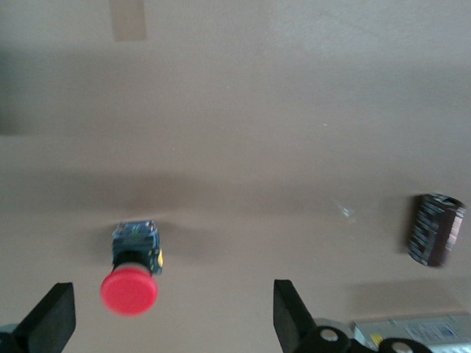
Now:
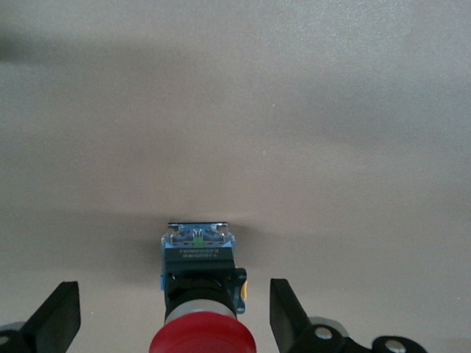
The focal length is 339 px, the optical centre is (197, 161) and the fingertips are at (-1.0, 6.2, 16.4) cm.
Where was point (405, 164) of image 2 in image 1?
[260, 176]
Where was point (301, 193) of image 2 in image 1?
[199, 199]
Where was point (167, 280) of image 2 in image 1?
[116, 256]
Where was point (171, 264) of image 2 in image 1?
[118, 247]
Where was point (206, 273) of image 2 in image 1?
[139, 250]
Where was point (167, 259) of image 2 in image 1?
[116, 244]
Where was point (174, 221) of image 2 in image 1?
[123, 221]
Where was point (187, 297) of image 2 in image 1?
[125, 263]
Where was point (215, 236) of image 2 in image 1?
[146, 230]
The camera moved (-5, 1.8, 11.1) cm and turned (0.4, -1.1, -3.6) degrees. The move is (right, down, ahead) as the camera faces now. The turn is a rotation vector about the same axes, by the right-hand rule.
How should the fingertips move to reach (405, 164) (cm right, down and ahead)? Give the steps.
Match in image 1: (260, 176)
Lens distortion: small
With the camera's turn undone = (260, 176) rotated by (-0.4, 1.1, 3.6) degrees = (266, 183)
Shift in x = 266 − 405 = -139 px
Pixels from centre = 266 − 197 = 69 px
Depth = (focal length × move right − pixels from centre × move ahead) / shift = (339 × (-5) − 69 × 11.1) / (-139) = (-1695 − 765.9) / (-139) = -2460.9 / (-139) = 17.7 cm
Right of the camera = (x − centre x) × depth / focal length = (405 − 197) × 17.7 / 339 = 10.9 cm
Down from the camera = (y − centre y) × depth / focal length = (164 − 161) × 17.7 / 339 = 0.2 cm
From the fingertips = (right, down, depth) − fingertips = (10.9, 0.2, 17.7) − (-1.0, 6.2, 16.4) = (11.9, -6.0, 1.3) cm
Between the fingers? no
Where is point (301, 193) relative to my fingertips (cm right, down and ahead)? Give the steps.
Match in image 1: (199, 199)
Lens distortion: small
With the camera's turn undone = (199, 199) rotated by (-0.4, 1.1, 3.6) degrees = (203, 202)
Shift in x = 203 − 301 = -98 px
Pixels from centre = 203 − 197 = 6 px
Depth = (focal length × move right − pixels from centre × move ahead) / shift = (339 × (-5) − 6 × 11.1) / (-98) = (-1695 − 66.6) / (-98) = -1761.6 / (-98) = 18.0 cm
Right of the camera = (x − centre x) × depth / focal length = (301 − 197) × 18.0 / 339 = 5.5 cm
Down from the camera = (y − centre y) × depth / focal length = (193 − 161) × 18.0 / 339 = 1.7 cm
From the fingertips = (right, down, depth) − fingertips = (5.5, 1.7, 18.0) − (-1.0, 6.2, 16.4) = (6.5, -4.5, 1.6) cm
Between the fingers? no
